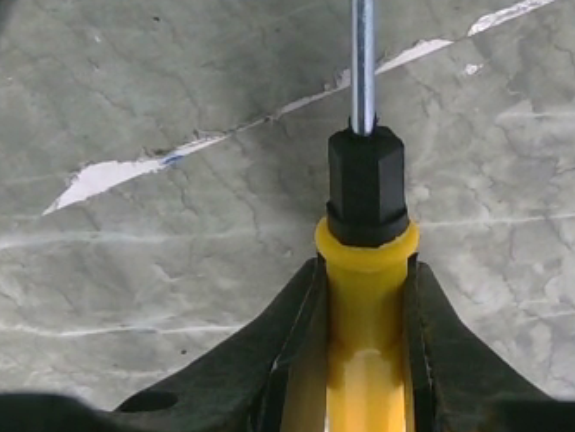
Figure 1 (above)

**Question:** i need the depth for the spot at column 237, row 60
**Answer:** Somewhere near 13 centimetres.

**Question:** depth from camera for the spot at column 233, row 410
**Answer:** Roughly 7 centimetres.

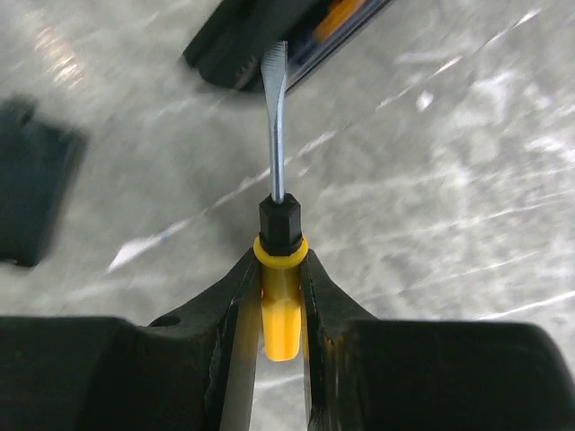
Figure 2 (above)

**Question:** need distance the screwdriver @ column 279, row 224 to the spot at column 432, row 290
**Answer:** About 13 centimetres, straight-line.

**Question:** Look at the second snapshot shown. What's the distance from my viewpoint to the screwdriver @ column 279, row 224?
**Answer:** Estimated at 11 centimetres.

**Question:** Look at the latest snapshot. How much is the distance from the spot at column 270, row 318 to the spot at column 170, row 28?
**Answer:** Best guess: 11 centimetres.

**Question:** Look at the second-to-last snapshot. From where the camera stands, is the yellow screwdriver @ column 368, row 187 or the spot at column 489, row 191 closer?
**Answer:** That's the yellow screwdriver @ column 368, row 187.

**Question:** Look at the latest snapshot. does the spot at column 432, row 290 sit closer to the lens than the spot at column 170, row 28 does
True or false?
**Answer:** False

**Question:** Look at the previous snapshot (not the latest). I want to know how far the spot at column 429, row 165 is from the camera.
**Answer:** I'd estimate 15 centimetres.

